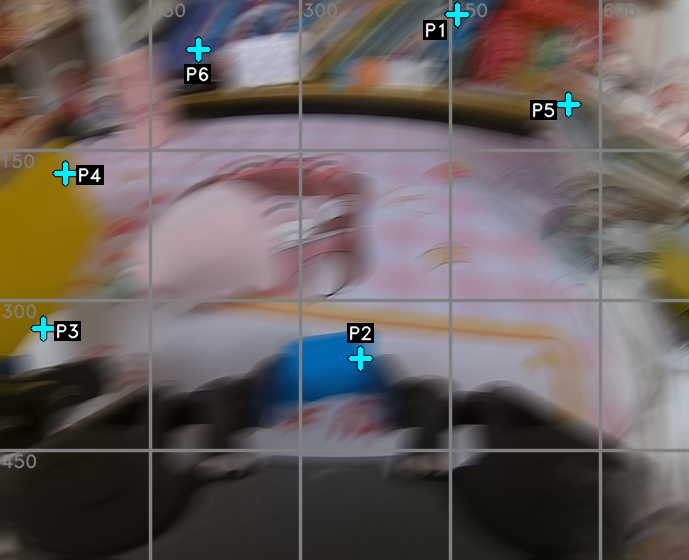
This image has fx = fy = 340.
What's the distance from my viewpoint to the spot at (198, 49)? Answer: About 50.2 centimeters
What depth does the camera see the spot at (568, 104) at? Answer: About 32.8 centimeters
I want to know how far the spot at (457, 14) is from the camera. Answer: About 40.4 centimeters
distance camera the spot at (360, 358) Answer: About 13.4 centimeters
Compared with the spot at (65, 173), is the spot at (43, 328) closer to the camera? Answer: Yes
